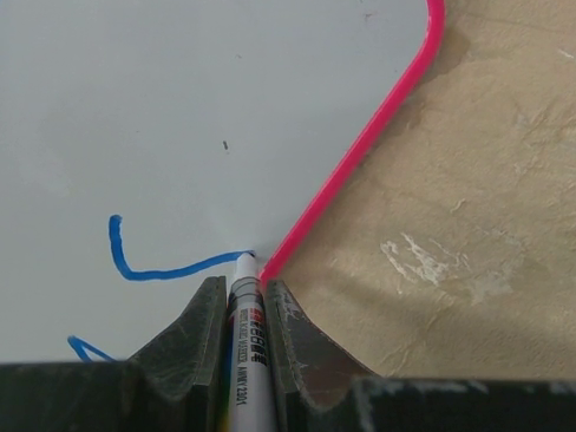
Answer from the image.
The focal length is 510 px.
The distance from the camera to the spot at pixel (457, 135) is 18.5cm.
From the viewpoint of this photo, the spot at pixel (503, 360) is 16.6cm away.
From the camera's viewpoint, the farther of the spot at pixel (497, 252) and the white-barrelled marker near (249, 351) is the spot at pixel (497, 252).
Of the pair the spot at pixel (252, 328) and the spot at pixel (298, 13), the one farther out is the spot at pixel (298, 13).
The spot at pixel (177, 6) is at a depth of 15.5cm.
